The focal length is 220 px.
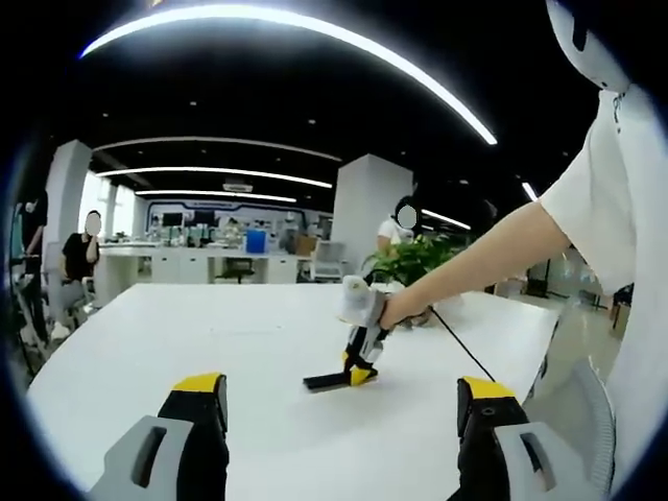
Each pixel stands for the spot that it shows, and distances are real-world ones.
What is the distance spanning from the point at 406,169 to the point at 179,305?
389.4 cm

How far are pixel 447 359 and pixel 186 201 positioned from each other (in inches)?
221.91

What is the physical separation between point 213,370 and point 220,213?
502.9cm

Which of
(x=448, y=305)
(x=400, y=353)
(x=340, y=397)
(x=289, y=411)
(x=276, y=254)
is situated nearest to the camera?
(x=289, y=411)

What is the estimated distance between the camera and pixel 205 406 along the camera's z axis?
6.7 cm

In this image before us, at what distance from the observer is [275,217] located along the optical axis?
475.8cm

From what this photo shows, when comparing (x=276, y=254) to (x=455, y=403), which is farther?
(x=276, y=254)

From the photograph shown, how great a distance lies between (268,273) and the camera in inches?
106.92

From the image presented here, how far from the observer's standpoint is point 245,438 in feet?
0.706

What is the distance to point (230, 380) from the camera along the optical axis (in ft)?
1.111

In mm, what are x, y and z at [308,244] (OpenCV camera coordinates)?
(-542, -354, 3232)

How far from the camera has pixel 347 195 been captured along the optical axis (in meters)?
3.649

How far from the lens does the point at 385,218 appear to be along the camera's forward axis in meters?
3.374

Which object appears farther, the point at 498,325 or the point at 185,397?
the point at 498,325

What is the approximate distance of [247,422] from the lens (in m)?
0.249

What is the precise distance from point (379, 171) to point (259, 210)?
112.92 inches

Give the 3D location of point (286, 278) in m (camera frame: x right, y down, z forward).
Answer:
(-0.765, 0.124, 2.819)

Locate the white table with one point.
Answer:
(209, 334)
